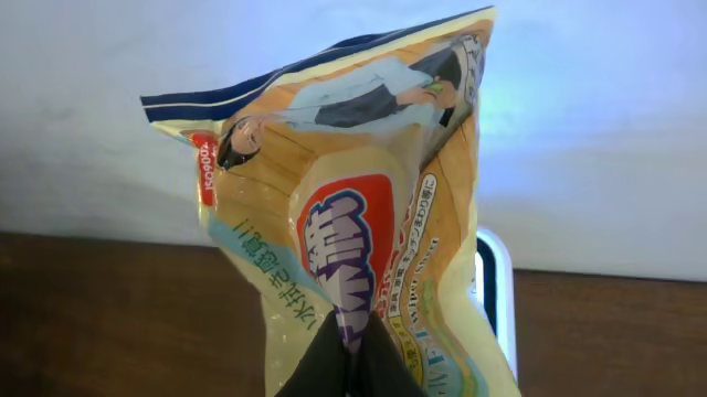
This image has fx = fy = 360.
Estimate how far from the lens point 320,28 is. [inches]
6.6 in
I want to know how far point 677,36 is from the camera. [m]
0.133 m
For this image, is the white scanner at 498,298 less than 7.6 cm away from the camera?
No
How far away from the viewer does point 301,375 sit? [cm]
6.1 cm
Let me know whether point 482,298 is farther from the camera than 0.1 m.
Yes
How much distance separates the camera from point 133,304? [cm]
36.1 cm
